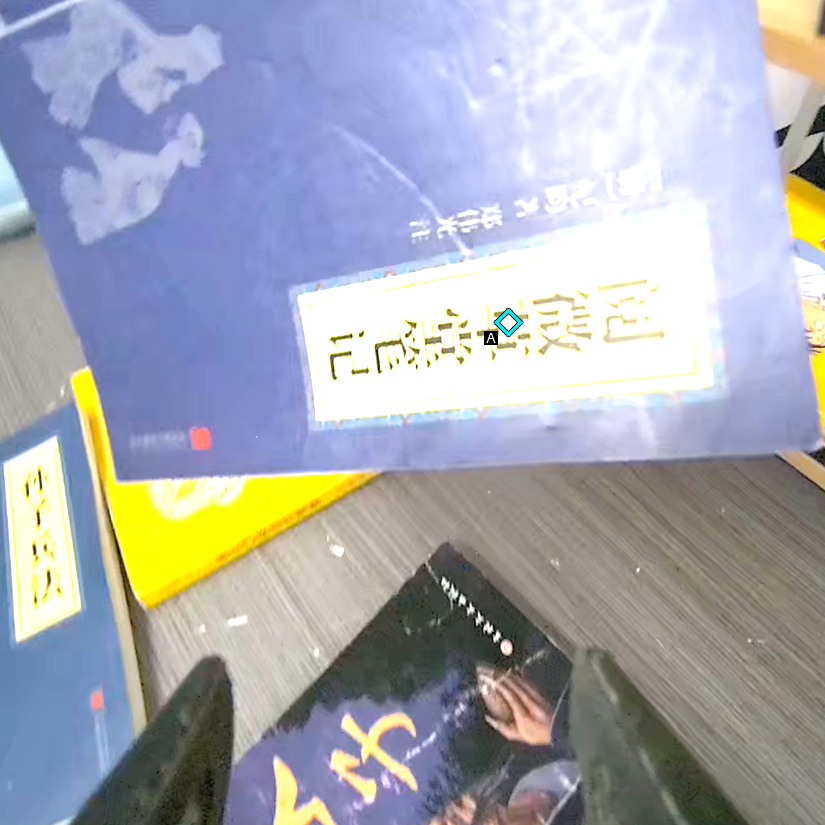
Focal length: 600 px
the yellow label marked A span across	0.03 m.
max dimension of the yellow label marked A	0.09 m.
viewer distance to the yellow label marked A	0.14 m.
